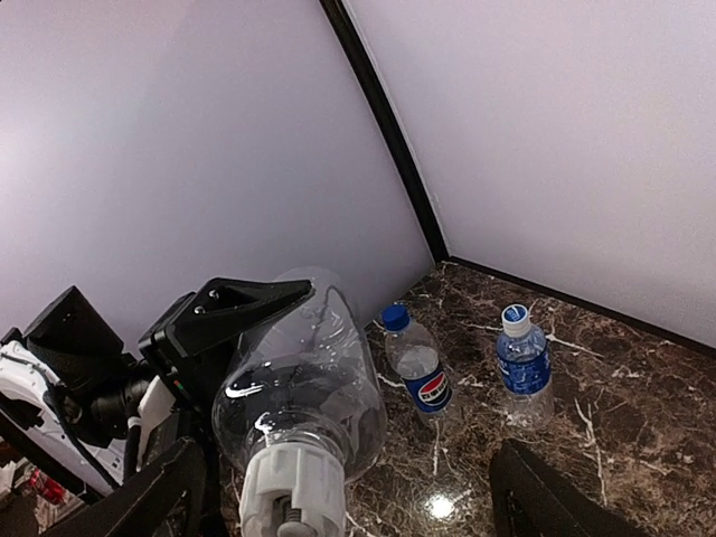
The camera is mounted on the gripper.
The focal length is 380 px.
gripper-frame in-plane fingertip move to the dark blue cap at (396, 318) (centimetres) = 5.4 right and 14.8 down
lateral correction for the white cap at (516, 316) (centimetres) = 18.0 right
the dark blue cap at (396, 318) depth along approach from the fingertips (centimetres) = 30.3
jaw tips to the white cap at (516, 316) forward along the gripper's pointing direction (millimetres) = 264
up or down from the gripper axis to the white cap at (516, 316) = down
